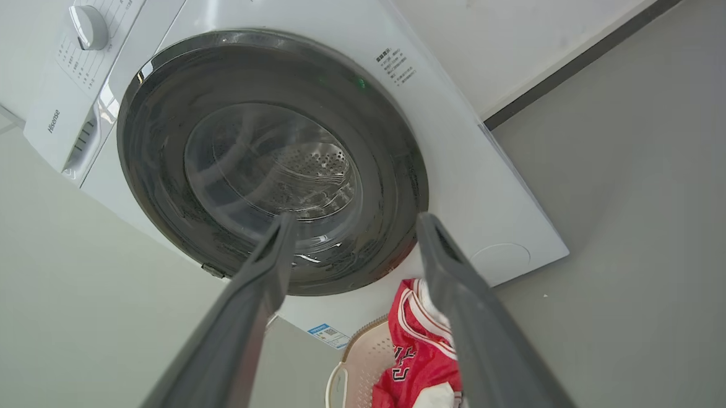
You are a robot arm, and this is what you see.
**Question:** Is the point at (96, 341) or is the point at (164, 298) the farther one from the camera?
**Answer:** point at (164, 298)

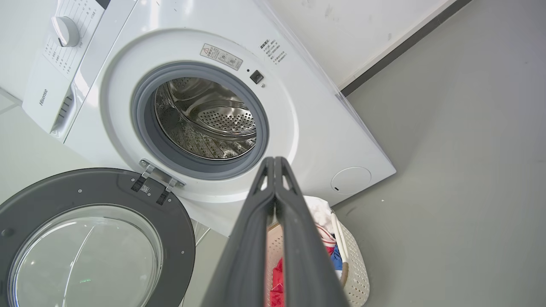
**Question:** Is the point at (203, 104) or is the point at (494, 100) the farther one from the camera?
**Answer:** point at (203, 104)

